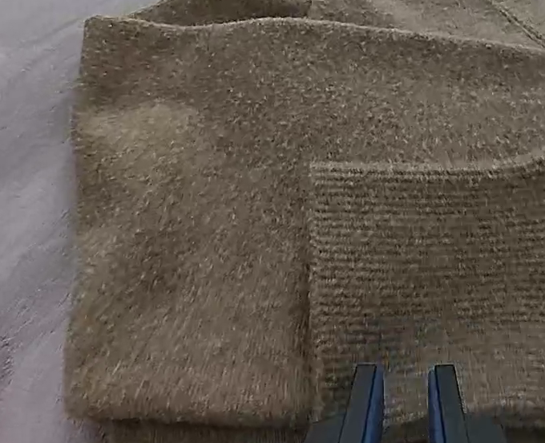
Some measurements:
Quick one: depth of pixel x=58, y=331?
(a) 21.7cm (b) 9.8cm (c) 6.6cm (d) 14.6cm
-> (d) 14.6cm
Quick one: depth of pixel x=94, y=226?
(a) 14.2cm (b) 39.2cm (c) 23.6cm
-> (a) 14.2cm
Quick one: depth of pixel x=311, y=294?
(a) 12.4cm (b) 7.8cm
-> (a) 12.4cm
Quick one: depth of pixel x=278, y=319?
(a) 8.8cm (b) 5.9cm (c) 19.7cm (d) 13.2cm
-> (d) 13.2cm
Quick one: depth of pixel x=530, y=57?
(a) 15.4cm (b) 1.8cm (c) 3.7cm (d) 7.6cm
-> (a) 15.4cm
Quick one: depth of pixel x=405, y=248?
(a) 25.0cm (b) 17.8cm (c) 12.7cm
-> (c) 12.7cm
